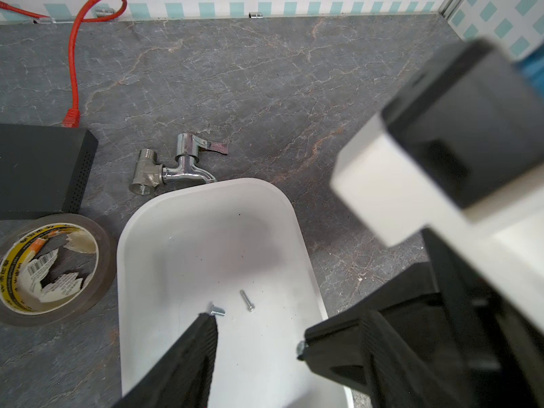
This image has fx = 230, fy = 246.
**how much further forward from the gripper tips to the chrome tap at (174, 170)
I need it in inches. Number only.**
7.9

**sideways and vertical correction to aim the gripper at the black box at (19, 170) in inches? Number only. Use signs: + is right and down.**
-11.1, -0.1

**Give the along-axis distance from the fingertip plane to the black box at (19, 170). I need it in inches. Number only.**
6.5

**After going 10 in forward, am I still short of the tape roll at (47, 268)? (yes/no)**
No

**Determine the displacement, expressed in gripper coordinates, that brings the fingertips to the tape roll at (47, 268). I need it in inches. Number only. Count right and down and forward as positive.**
-9.1, 2.7, 4.2

